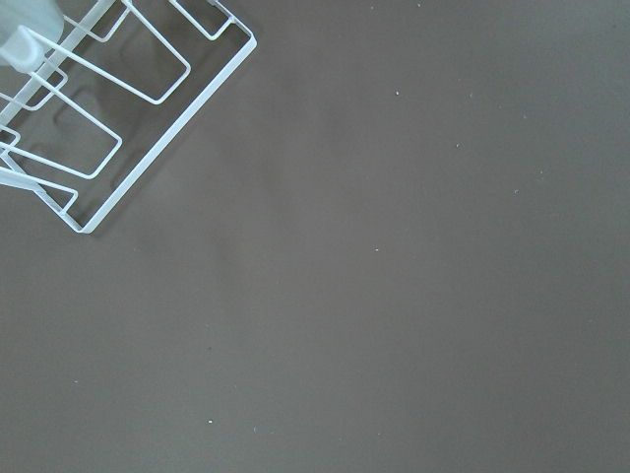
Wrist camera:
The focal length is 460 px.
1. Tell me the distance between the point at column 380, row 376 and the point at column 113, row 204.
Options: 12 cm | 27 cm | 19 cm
27 cm
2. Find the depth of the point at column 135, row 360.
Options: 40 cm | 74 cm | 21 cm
40 cm
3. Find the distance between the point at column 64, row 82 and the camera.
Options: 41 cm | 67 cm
41 cm
